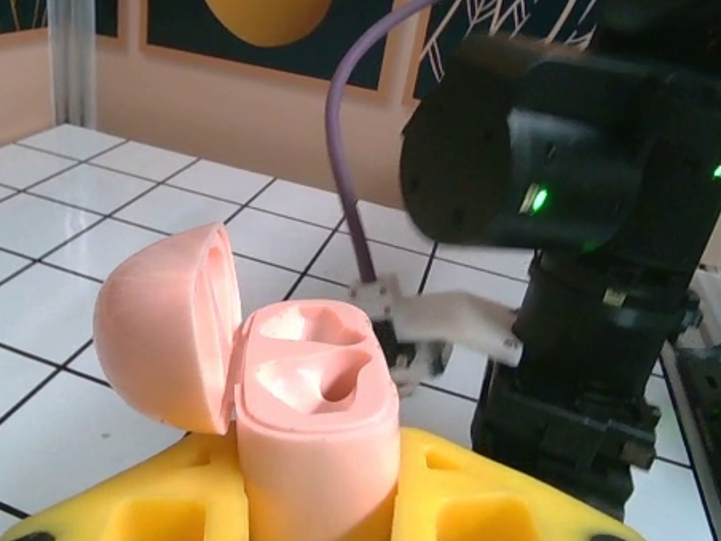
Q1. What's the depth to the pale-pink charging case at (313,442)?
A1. 7.0 cm

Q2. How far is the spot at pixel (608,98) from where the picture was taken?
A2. 20.1 cm

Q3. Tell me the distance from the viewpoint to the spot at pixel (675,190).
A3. 23.1 cm

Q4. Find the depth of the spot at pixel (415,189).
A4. 22.8 cm

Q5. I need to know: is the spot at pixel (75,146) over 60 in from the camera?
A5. No

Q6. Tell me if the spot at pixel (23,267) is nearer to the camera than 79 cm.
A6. Yes

